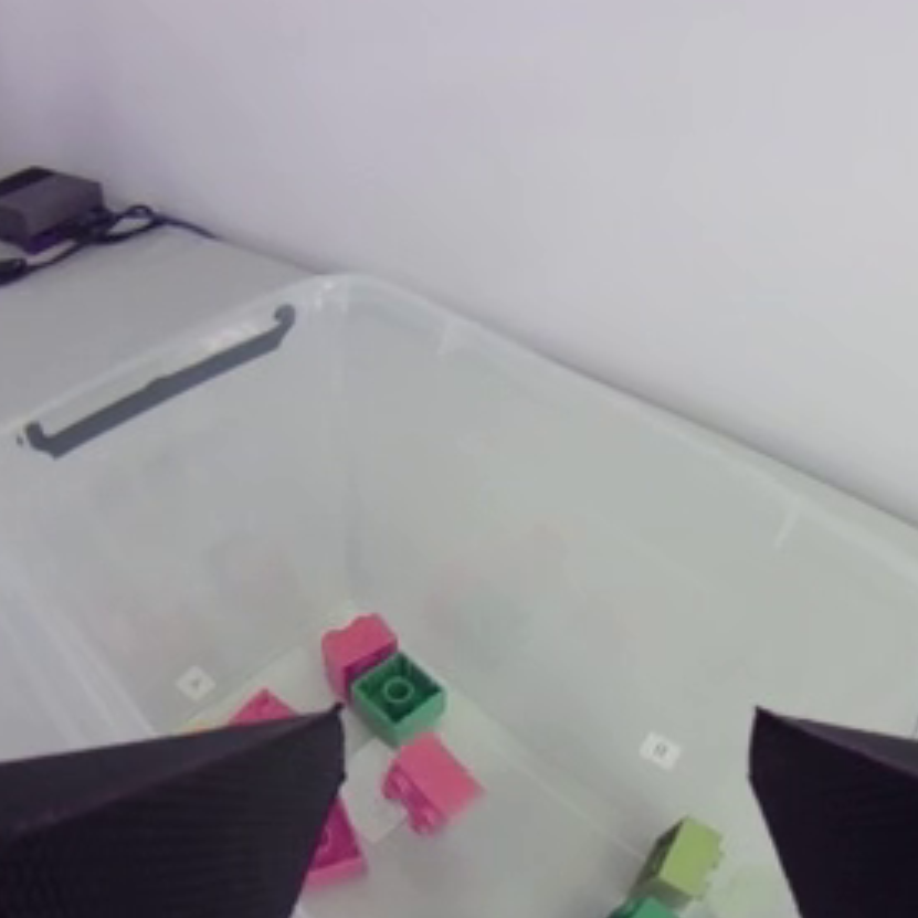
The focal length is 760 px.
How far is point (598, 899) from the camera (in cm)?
29.5
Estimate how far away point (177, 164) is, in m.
0.70
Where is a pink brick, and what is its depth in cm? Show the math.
Location: (429, 783)
Opposite edges: (397, 750), (452, 813)
Size in pixels = √((452 - 397)² + (813 - 750)²) = 84 px
Physical size ≈ 3.5 cm
Distance = focal length · physical size / size in pixels = 760 · 3.5 / 84 = 31.7 cm
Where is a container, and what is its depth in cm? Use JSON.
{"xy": [333, 462], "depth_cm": 33.5}
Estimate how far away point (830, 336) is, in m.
0.47
